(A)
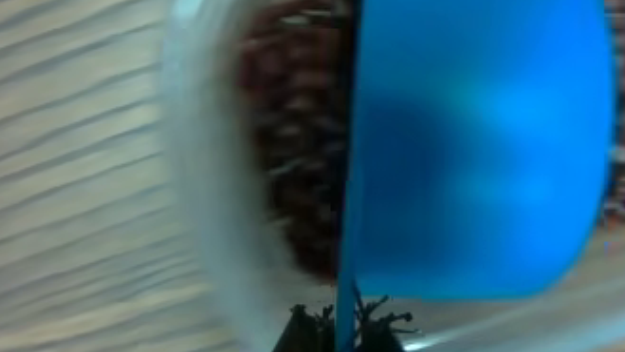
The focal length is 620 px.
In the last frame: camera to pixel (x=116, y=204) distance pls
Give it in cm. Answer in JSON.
{"answer_cm": 20.6}
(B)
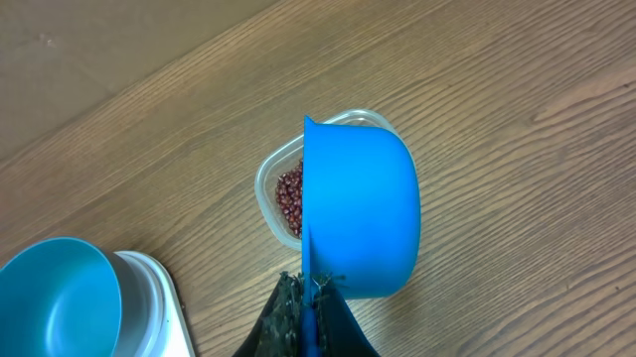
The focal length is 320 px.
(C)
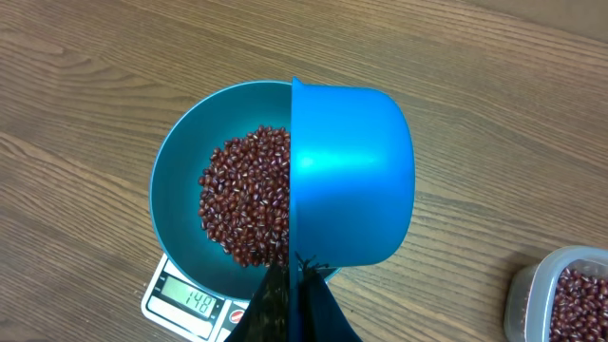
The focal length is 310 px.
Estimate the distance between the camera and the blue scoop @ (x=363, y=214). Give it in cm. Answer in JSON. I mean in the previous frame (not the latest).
{"answer_cm": 10.5}
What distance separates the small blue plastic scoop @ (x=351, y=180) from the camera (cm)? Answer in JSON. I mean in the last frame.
{"answer_cm": 8.4}
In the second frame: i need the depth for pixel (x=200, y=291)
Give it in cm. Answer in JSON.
{"answer_cm": 39.1}
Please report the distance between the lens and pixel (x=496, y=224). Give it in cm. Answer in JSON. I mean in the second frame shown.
{"answer_cm": 35.5}
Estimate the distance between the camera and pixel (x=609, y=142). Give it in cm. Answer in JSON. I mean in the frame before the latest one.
{"answer_cm": 36.0}
